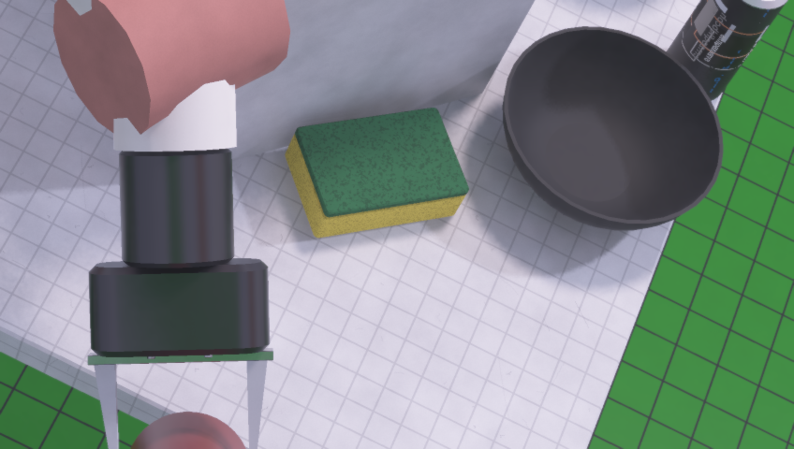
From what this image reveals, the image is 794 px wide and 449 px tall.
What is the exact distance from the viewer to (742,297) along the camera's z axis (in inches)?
113.17

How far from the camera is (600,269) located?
1.789 meters

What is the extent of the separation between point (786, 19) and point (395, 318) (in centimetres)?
151.5

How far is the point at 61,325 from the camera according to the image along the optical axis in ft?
5.387

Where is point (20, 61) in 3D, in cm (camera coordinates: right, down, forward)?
(-26.5, -11.5, 173.8)

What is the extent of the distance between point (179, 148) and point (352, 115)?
341mm

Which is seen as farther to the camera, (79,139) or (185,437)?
(79,139)

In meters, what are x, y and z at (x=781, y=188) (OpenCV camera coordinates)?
(0.462, -0.043, 2.973)

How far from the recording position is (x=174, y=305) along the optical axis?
1467mm

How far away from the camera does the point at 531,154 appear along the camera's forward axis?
1816mm

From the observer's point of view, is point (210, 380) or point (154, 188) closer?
point (154, 188)

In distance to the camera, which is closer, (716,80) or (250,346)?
(250,346)

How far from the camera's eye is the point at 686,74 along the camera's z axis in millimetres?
1829

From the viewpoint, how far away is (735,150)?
2.983 m

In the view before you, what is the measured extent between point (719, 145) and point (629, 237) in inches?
3.68

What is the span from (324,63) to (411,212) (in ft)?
0.447

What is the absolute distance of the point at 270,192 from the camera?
1742mm
